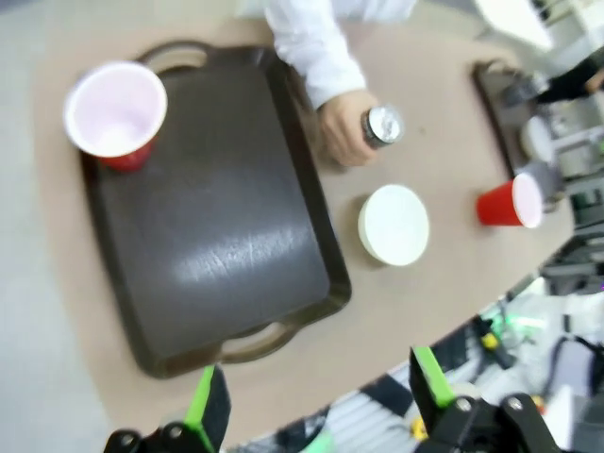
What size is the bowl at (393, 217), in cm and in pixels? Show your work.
Physical size ≈ 11.1 cm
Opposite edges: (394, 185), (394, 265)
Size in pixels = 265 − 185 = 80 px
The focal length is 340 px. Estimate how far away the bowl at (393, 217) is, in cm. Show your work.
Depth = focal length × physical size ÷ size in pixels = 340 × 11.1 ÷ 80 = 47.2 cm
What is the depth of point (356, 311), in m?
0.47
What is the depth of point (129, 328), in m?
0.36
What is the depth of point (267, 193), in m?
0.45
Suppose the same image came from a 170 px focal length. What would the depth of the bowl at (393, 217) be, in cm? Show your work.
Depth = focal length × physical size ÷ size in pixels = 170 × 11.1 ÷ 80 = 23.6 cm
